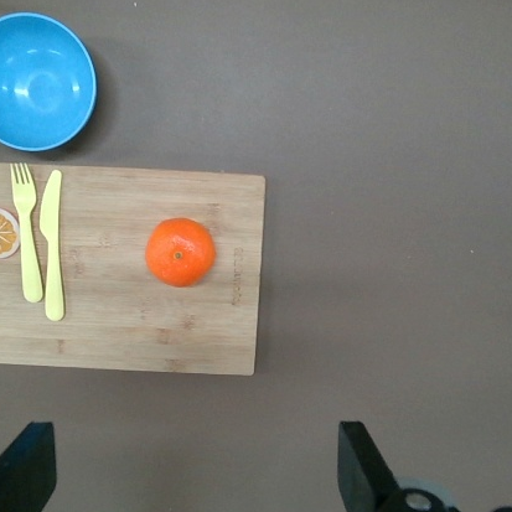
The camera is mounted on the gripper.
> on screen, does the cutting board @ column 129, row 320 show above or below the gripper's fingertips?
above
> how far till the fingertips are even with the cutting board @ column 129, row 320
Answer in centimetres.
about 39.9 cm
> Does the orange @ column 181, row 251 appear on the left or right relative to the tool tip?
left
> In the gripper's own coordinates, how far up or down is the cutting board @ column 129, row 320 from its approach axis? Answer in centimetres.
5.5 cm down
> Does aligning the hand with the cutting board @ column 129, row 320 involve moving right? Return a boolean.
false
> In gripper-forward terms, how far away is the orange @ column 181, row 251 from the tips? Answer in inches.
about 13.2 in
